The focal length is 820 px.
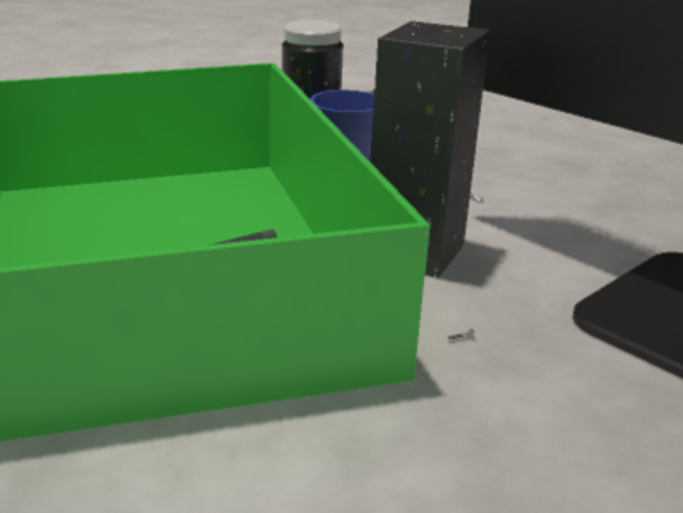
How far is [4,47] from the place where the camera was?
1347 millimetres

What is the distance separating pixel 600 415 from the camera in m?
0.563

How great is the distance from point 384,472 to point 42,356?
0.711ft

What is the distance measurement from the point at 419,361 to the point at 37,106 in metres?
0.465

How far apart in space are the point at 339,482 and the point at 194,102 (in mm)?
483

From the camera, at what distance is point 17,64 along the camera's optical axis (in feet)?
4.124

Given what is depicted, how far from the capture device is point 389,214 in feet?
1.886

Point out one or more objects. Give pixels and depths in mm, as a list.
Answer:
- box (430,126): 654 mm

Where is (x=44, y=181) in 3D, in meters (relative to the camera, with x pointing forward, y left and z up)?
(0.830, 0.312, 0.079)

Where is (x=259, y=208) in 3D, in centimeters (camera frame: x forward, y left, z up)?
(81.2, 8.2, 4.8)

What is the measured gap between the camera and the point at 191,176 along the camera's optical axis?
0.876 meters

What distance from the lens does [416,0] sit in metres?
1.769

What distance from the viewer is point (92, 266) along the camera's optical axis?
18.30 inches

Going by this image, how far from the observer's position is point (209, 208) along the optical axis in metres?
0.807
